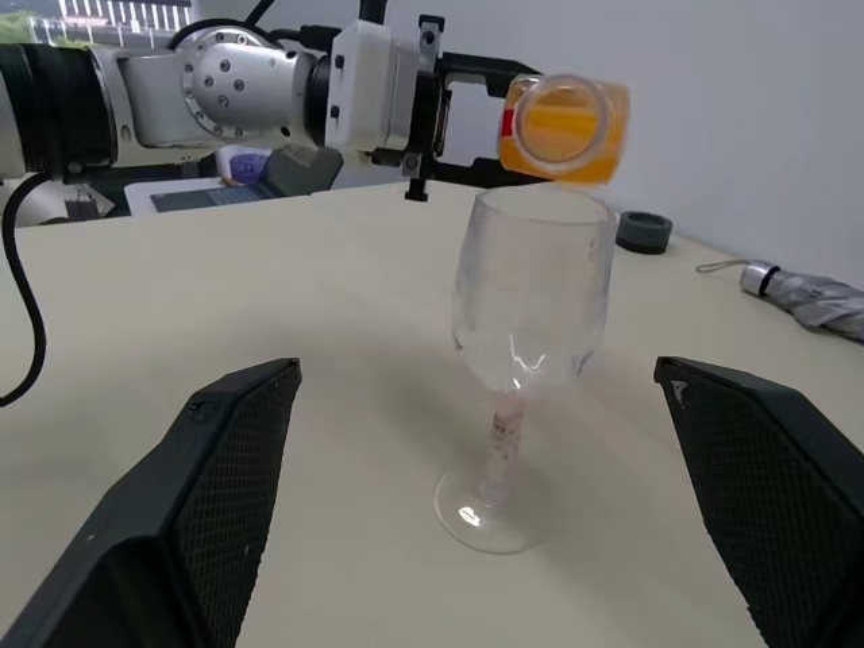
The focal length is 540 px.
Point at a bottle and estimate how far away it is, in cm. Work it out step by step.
Position in the image: (562, 120)
Opposite edges: (503, 118), (626, 137)
Apparent size = √((626 − 503)² + (137 − 118)²) = 124 px
Actual size ≈ 5.4 cm
Depth = focal length × actual size / apparent size = 540 × 5.4 / 124 = 23.5 cm
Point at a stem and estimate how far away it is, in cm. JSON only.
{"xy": [505, 428], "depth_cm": 26.2}
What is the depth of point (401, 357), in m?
0.421
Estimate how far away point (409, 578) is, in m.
0.258
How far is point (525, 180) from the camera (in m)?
0.275
